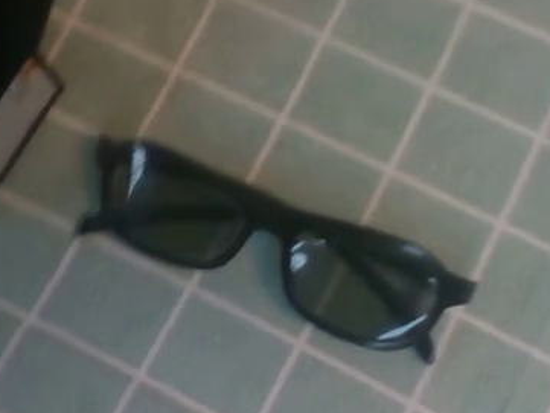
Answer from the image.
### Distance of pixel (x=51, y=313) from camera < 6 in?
No

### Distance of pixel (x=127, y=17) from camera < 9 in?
No

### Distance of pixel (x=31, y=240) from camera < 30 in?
Yes

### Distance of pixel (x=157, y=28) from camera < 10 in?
No

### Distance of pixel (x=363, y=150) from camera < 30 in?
Yes

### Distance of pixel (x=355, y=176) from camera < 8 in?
No

